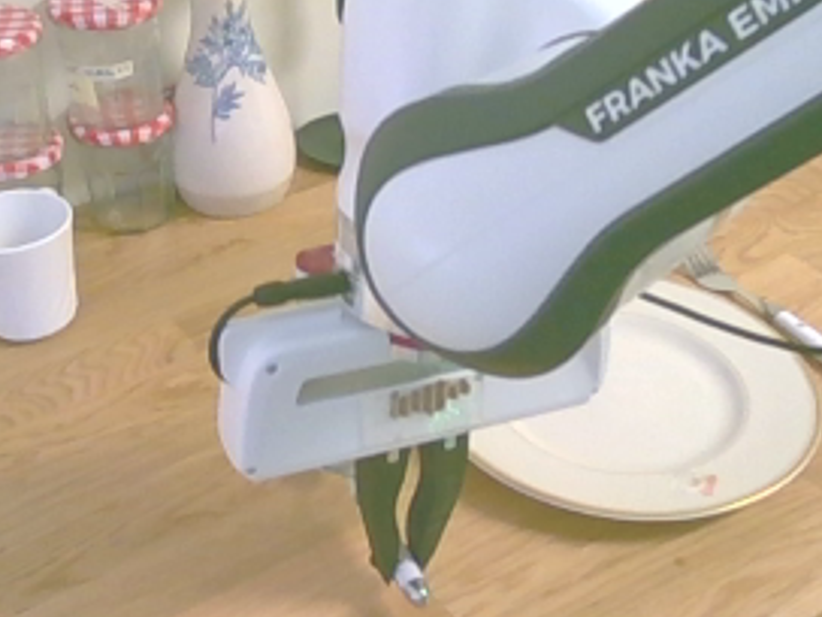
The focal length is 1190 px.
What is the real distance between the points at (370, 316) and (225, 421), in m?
0.09
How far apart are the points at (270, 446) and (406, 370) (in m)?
0.07
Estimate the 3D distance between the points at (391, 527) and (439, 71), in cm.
25.7
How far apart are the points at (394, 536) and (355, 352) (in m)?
0.13
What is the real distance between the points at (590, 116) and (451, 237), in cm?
5.7
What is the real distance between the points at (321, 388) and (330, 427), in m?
0.02
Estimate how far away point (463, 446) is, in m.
0.61
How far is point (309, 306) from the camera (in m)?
0.54
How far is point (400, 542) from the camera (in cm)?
62.8
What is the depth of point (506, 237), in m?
0.36
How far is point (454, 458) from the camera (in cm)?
61.0
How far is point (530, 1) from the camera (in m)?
0.45
